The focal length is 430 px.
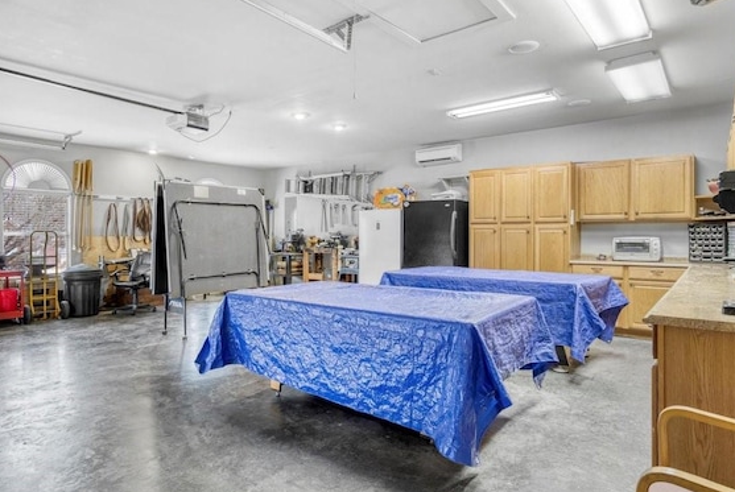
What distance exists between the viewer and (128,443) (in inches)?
104

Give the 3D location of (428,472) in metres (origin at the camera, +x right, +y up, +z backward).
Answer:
(0.33, -1.23, -2.35)

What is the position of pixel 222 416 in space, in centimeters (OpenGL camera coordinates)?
(-104, -122, -305)

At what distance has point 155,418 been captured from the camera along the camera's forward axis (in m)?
2.99

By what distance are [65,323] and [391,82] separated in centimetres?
565

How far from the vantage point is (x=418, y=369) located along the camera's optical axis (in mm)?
2199

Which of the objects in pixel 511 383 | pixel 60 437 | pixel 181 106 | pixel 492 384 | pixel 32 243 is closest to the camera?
pixel 492 384

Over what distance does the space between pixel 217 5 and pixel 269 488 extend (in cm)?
298

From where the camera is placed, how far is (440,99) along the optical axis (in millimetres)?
4943

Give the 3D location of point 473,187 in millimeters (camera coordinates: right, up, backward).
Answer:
(1597, 884, -6599)

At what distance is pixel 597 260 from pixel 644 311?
2.73 ft

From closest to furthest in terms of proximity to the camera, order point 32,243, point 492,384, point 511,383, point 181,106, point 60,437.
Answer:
1. point 492,384
2. point 60,437
3. point 511,383
4. point 181,106
5. point 32,243

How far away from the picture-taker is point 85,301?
21.4 ft

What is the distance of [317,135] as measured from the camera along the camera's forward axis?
670 cm

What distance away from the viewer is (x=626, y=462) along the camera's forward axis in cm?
251

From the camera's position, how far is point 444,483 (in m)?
2.25

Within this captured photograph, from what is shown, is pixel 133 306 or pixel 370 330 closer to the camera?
pixel 370 330

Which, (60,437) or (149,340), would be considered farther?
(149,340)

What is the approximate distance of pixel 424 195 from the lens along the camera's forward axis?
25.5 ft

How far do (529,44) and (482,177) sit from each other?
3083mm

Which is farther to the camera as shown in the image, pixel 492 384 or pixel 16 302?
pixel 16 302

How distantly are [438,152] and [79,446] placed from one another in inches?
240

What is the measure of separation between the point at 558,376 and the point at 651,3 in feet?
9.84
